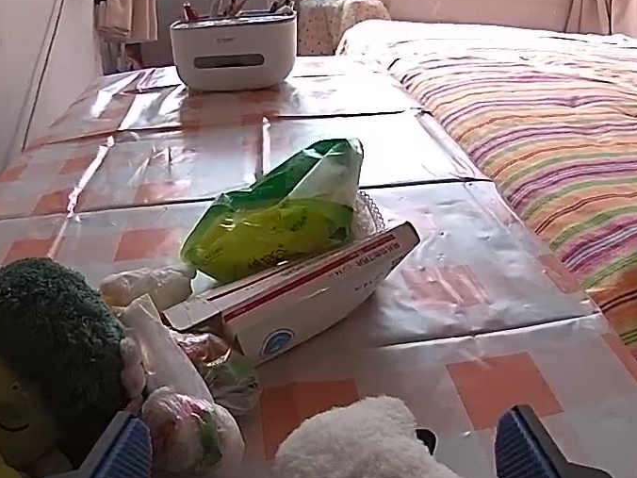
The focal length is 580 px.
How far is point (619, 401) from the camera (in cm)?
30.4
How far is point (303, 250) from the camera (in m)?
0.374
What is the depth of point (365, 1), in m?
2.281
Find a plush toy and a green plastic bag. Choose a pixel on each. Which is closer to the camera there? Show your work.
Plush toy: at (38, 357), depth ≈ 22.5 cm
Green plastic bag: at (300, 208), depth ≈ 37.9 cm
Compare the depths: 22.5 < 37.9
Closer: plush toy
